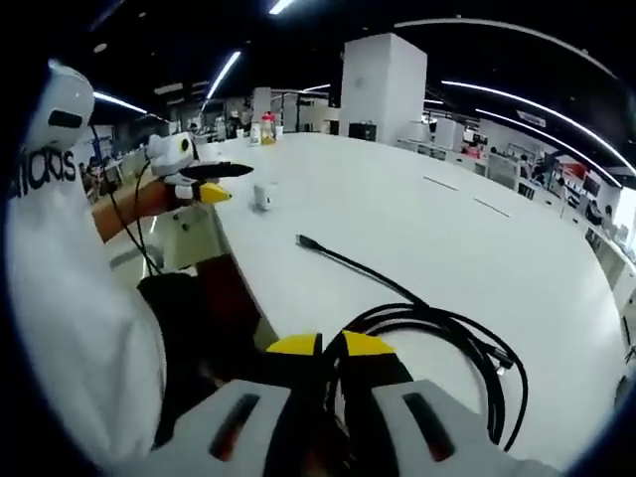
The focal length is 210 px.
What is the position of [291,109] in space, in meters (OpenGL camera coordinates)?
(-1.241, 4.288, -5.739)

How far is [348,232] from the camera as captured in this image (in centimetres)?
27.6

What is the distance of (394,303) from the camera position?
0.549ft

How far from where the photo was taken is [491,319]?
152 mm

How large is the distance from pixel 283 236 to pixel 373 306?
14.4 centimetres

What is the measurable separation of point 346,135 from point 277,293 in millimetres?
3785

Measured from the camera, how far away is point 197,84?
13.189ft

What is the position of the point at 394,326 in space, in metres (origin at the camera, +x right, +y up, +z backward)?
(0.051, -0.068, -0.154)

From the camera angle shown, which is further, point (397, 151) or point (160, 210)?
point (397, 151)

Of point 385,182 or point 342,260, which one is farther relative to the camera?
point 385,182

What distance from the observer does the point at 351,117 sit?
3168 millimetres

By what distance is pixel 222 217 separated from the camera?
0.296 metres

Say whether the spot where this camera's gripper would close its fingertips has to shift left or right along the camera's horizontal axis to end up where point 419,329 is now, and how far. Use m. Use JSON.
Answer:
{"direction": "right", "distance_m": 0.062}

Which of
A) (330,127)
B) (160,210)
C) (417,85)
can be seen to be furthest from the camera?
(330,127)

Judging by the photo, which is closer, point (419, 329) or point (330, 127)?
point (419, 329)

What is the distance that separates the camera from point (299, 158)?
68.6cm

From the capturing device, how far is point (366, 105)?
2840 millimetres

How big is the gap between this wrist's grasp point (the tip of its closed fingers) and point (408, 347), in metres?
0.055

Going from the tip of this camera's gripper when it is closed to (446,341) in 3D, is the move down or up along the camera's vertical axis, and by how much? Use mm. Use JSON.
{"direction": "down", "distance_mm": 26}

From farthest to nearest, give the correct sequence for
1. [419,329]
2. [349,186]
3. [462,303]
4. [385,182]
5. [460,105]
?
1. [460,105]
2. [385,182]
3. [349,186]
4. [462,303]
5. [419,329]

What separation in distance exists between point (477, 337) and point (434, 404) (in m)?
0.137

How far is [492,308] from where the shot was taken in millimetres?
163

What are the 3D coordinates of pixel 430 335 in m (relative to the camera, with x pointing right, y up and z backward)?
(0.082, -0.076, -0.144)

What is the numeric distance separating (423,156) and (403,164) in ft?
1.606

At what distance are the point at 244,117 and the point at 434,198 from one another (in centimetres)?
696.9

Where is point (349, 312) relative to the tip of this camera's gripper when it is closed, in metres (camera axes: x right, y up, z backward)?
(0.005, -0.002, -0.038)

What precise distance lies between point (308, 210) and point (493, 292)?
11.26 inches
